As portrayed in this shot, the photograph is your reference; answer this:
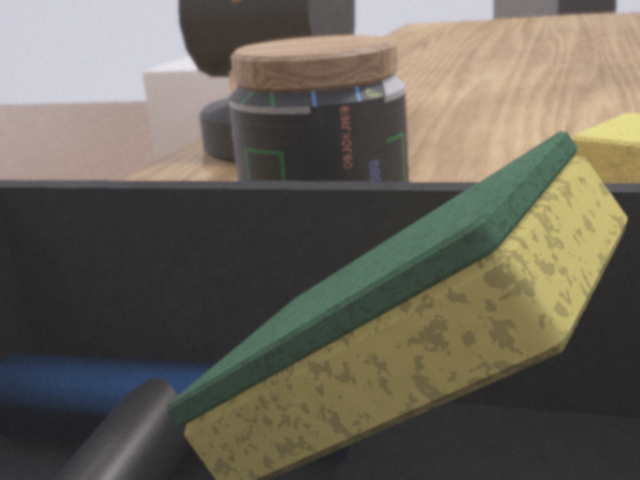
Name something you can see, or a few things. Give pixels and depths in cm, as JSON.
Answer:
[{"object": "sponge", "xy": [413, 320], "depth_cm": 14.2}]

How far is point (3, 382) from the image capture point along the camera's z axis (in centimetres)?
24.9

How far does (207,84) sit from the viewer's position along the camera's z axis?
2553 mm

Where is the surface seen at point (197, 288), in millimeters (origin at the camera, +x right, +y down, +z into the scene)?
(-42, 17, 274)

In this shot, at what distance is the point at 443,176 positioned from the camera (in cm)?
52.7

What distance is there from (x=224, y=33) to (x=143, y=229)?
1.130ft

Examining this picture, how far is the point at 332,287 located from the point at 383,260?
23mm

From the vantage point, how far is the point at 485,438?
24.2 centimetres

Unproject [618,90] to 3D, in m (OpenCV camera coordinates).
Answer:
(0.283, -0.142, 0.761)

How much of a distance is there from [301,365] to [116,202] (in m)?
0.134

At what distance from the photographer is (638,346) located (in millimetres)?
238

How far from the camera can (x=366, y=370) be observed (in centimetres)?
15.2

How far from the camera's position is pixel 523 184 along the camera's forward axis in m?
0.148

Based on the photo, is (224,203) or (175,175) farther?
(175,175)

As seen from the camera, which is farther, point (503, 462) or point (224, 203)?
point (224, 203)

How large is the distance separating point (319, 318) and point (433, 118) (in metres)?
0.572

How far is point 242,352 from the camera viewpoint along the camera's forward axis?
7.28 inches
